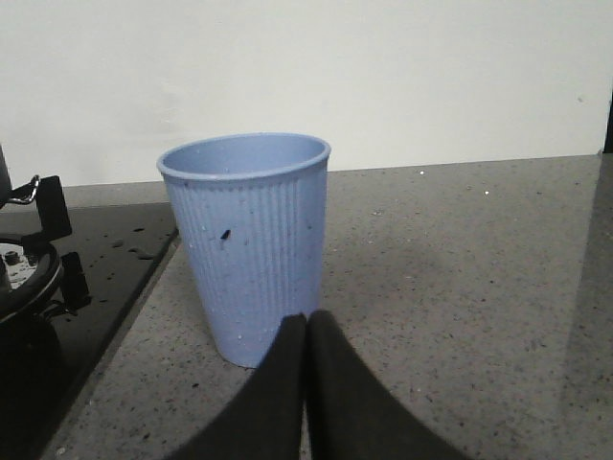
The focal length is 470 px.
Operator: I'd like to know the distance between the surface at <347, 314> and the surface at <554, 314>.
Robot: 118 mm.
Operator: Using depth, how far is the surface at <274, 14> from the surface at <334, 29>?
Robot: 68 mm.
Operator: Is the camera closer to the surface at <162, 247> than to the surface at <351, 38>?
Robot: Yes.
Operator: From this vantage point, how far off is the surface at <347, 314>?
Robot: 282 mm.
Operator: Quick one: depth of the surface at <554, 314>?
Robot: 271 mm.
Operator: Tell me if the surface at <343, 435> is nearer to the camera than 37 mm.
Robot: No.
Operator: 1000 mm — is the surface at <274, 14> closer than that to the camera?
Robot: Yes.
